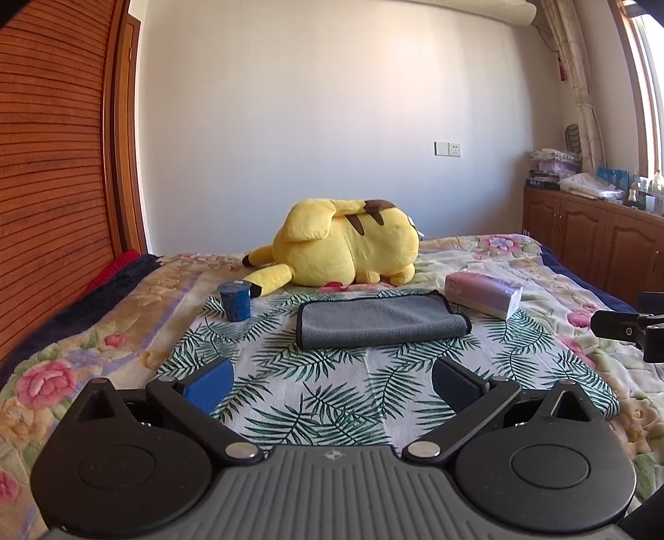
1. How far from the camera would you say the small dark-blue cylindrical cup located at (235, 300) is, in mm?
The depth is 535 millimetres.
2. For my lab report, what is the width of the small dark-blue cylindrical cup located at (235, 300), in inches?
The small dark-blue cylindrical cup located at (235, 300): about 2.2 inches.
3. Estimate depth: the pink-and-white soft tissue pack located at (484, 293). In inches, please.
Maybe 21.3 inches.
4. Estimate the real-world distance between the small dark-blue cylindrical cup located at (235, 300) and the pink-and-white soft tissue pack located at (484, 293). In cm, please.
Around 46.0 centimetres.
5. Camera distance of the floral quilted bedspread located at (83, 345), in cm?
The floral quilted bedspread located at (83, 345) sits about 40.5 centimetres away.
